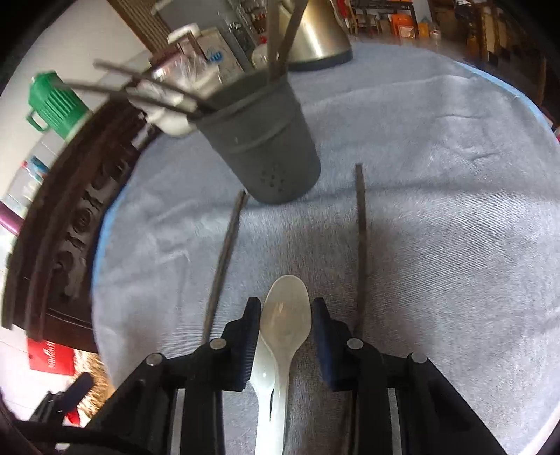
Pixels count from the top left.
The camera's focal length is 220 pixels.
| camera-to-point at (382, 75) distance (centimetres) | 23.8 |
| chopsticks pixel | (224, 259) |
